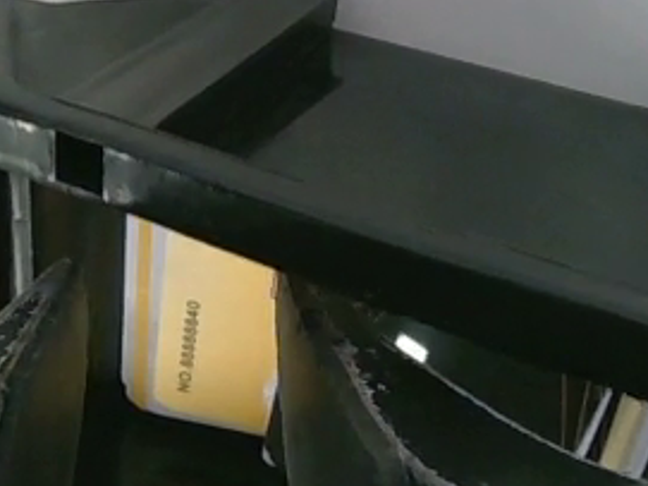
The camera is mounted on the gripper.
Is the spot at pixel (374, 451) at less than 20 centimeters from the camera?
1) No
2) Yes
2
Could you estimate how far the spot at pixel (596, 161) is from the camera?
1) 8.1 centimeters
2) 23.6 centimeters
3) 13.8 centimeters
3
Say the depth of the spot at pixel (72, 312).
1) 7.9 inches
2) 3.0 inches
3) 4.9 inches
3
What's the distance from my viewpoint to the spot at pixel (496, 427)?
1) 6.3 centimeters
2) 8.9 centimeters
2
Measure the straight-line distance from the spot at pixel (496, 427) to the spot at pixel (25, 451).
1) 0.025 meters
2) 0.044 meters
2
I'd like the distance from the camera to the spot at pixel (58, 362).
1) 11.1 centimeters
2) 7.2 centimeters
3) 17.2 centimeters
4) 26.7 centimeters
1
